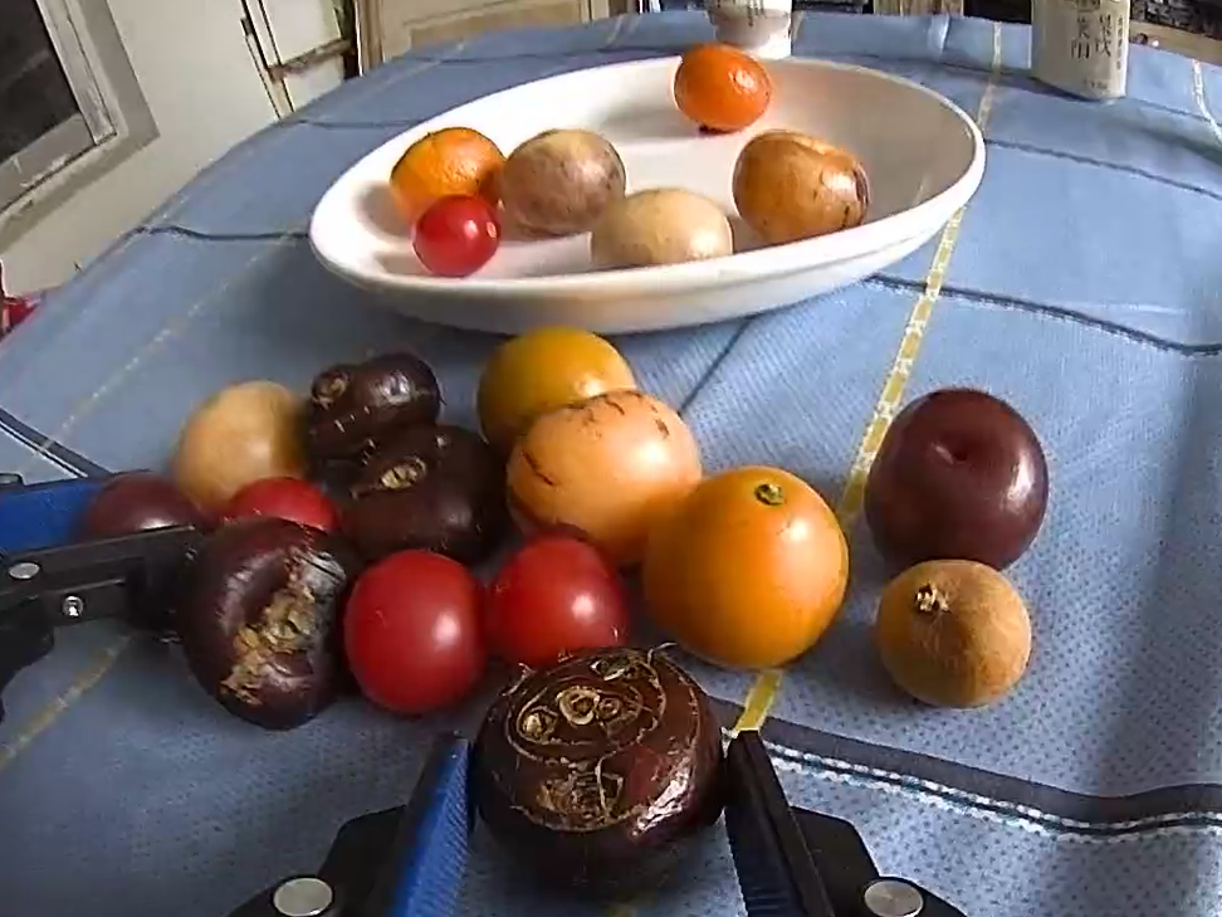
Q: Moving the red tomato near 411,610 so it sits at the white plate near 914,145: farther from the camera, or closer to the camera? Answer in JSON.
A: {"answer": "farther"}
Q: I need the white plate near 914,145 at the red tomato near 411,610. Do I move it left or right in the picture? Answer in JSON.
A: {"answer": "left"}
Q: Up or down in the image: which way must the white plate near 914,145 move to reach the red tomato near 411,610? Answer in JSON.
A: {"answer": "down"}
